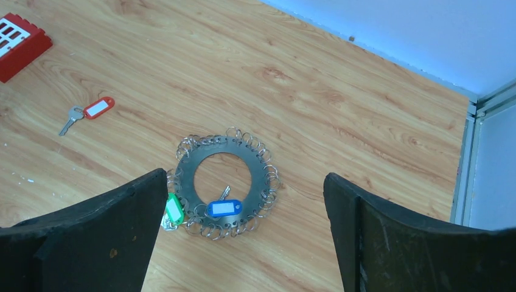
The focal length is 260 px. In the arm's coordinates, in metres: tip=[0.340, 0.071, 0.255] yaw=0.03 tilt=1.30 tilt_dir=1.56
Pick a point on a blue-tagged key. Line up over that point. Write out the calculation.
Blue-tagged key: at (221, 208)
Going straight down, the gripper lands at: (228, 225)
Error right in the picture ~ -0.011 m
Error up in the picture ~ 0.022 m
Picture right, in the arm's axes = (cos(yaw), sin(yaw)) = (cos(0.03), sin(0.03)) = (1.000, 0.030)
Picture up, in the arm's axes = (-sin(yaw), cos(yaw)) = (-0.030, 1.000)
Move = error right * picture right + error up * picture up = -0.011 * (1.000, 0.030) + 0.022 * (-0.030, 1.000) = (-0.012, 0.022) m
Target = tip + move = (0.340, 0.071) + (-0.012, 0.022) = (0.328, 0.093) m
Distance to move = sqrt((-0.012)**2 + 0.022**2) = 0.025 m
Lined up before the move (within 0.02 m)? 0.025 >= 0.02, so no
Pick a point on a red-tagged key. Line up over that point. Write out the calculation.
Red-tagged key: at (104, 103)
Going straight down, the gripper lands at: (228, 225)
Error right in the picture ~ -0.202 m
Error up in the picture ~ 0.181 m
Picture right, in the arm's axes = (cos(yaw), sin(yaw)) = (cos(0.03), sin(0.03)) = (1.000, 0.030)
Picture up, in the arm's axes = (-sin(yaw), cos(yaw)) = (-0.030, 1.000)
Move = error right * picture right + error up * picture up = -0.202 * (1.000, 0.030) + 0.181 * (-0.030, 1.000) = (-0.207, 0.175) m
Target = tip + move = (0.340, 0.071) + (-0.207, 0.175) = (0.133, 0.246) m
Distance to move = sqrt((-0.207)**2 + 0.175**2) = 0.271 m
Lined up before the move (within 0.02 m)? 0.271 >= 0.02, so no
